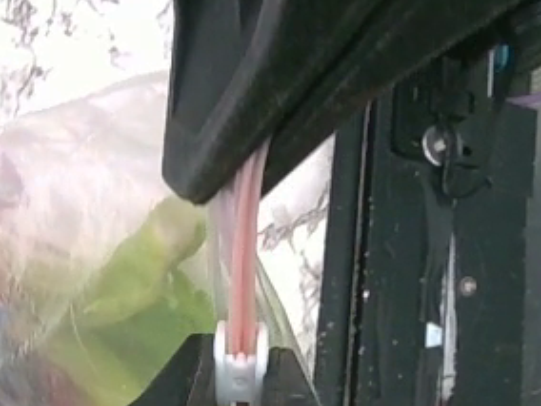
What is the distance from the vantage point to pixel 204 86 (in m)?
0.12

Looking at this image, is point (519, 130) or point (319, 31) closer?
point (319, 31)

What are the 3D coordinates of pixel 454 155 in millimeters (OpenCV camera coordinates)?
(124, -32, 510)

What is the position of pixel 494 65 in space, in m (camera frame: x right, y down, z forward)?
(0.157, -0.096, 0.535)

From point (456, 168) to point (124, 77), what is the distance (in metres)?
0.23

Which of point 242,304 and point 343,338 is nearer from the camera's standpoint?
point 242,304

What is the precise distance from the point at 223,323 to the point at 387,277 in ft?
1.21

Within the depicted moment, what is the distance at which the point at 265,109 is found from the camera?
106mm

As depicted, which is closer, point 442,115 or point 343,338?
point 343,338

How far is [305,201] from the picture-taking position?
0.48 metres

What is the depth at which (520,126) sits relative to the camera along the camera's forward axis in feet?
1.79

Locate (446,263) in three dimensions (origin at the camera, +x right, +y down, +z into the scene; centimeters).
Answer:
(11.9, 4.2, 50.5)

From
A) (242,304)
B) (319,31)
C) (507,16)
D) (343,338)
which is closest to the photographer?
(319,31)

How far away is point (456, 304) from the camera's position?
1.644ft

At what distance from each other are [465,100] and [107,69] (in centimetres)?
24.2

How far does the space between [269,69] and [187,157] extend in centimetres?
2.8

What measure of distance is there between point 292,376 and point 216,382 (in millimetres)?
14

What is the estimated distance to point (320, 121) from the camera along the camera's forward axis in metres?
0.11

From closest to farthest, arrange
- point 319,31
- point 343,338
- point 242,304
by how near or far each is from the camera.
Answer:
point 319,31 < point 242,304 < point 343,338

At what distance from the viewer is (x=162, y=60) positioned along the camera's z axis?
468 mm

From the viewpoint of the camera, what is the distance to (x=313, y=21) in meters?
0.09

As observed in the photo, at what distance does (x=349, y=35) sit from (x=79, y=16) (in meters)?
0.39

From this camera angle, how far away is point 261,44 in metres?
0.10
